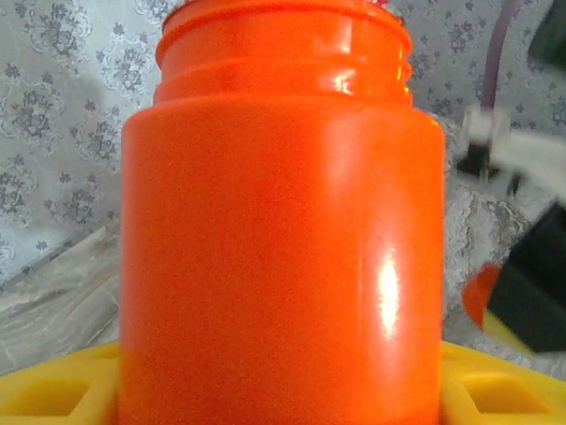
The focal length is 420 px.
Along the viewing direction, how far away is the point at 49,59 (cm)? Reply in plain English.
The z-distance from the camera to the point at 49,59 is 39.7cm.
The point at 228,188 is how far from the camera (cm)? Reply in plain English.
The point at 228,188 appears at a camera distance of 4.9cm.
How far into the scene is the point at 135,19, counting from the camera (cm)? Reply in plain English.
Seen from the camera, the point at 135,19 lies at a depth of 44.7cm.
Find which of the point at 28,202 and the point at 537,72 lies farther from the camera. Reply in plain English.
Of the point at 28,202 and the point at 537,72, the one with the larger depth is the point at 537,72.
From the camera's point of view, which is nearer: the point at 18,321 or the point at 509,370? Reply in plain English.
From the camera's viewpoint, the closer of the point at 18,321 and the point at 509,370 is the point at 509,370.
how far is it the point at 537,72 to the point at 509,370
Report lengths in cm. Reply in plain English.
Taking depth into account, the point at 537,72 and the point at 509,370 are 67.1cm apart.
